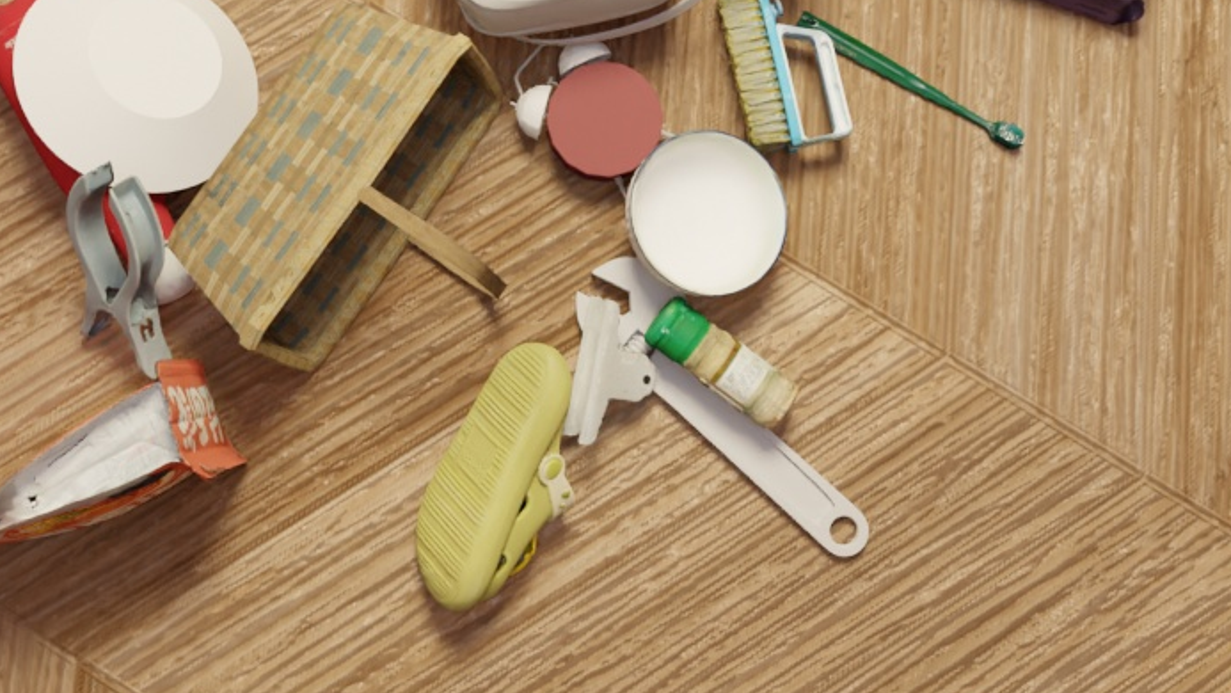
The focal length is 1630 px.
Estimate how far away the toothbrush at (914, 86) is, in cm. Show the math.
Edges: (797, 20), (1024, 144)
Actual size across the line of sight: about 19.3 cm
Size in the image = sqrt((1024 - 797)^2 + (144 - 20)^2) = 259 px
Depth = focal length * actual size / size in the image = 1630 * 19.3 / 259 = 121.5 cm
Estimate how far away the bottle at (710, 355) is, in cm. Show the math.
Edges: (655, 315), (788, 412)
Actual size across the line of sight: about 11.6 cm
Size in the image = sqrt((788 - 655)^2 + (412 - 315)^2) = 165 px
Depth = focal length * actual size / size in the image = 1630 * 11.6 / 165 = 114.6 cm
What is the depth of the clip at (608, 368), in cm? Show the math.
Edges: (603, 297), (589, 444)
Actual size across the line of sight: about 10.4 cm
Size in the image = sqrt((603 - 589)^2 + (444 - 297)^2) = 148 px
Depth = focal length * actual size / size in the image = 1630 * 10.4 / 148 = 114.5 cm
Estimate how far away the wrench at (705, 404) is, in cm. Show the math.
Edges: (594, 268), (846, 559)
Actual size across the line of sight: about 27.7 cm
Size in the image = sqrt((846 - 594)^2 + (559 - 268)^2) = 385 px
Depth = focal length * actual size / size in the image = 1630 * 27.7 / 385 = 117.3 cm
